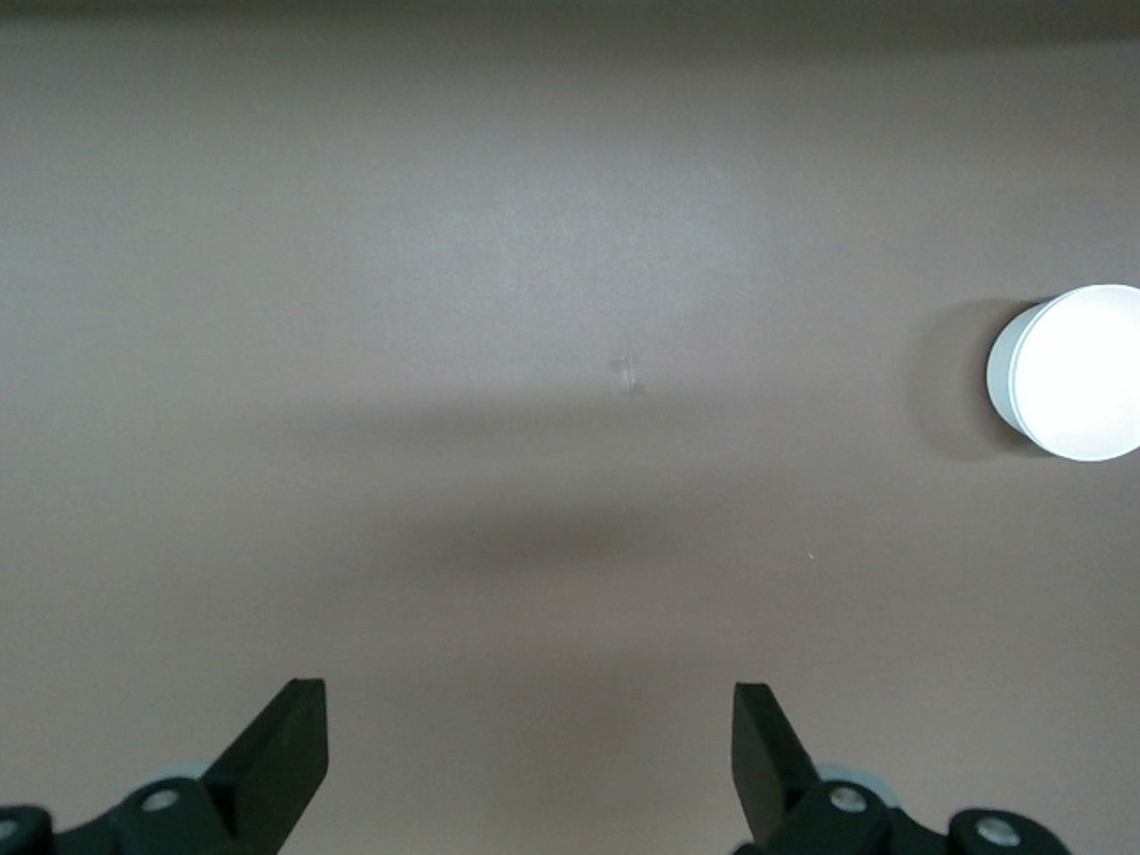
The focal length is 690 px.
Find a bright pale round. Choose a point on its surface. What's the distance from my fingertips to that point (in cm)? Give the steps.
Where the fingertips would meet: at (532, 696), depth ≈ 16.4 cm
Bright pale round: at (1067, 374), depth ≈ 50.4 cm
Forward = object depth - fingertip depth = 50.4 - 16.4 = 34.0 cm
Right of the fingertips ≈ 37.3 cm
Down from the fingertips ≈ -10.7 cm
Straight-line distance = √(forward² + right² + down²) = √(34.0² + 37.3² + (-10.7)²) = 51.6 cm
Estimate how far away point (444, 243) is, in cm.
48.8
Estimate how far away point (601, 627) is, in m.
0.538
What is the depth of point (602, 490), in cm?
52.1
